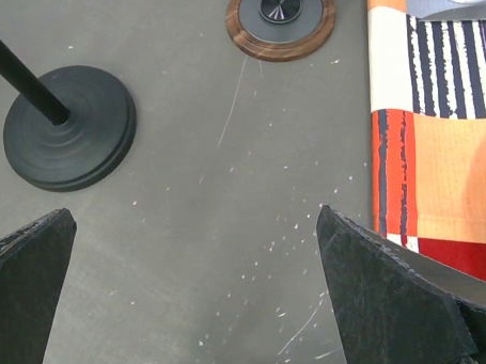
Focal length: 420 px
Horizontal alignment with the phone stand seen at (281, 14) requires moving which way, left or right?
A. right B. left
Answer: A.
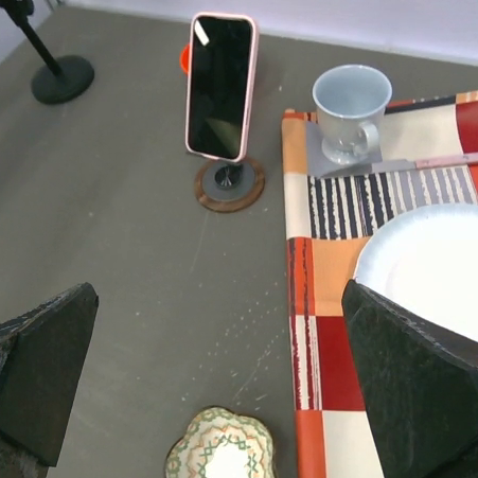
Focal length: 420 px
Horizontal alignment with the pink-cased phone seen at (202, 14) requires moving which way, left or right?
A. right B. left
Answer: B.
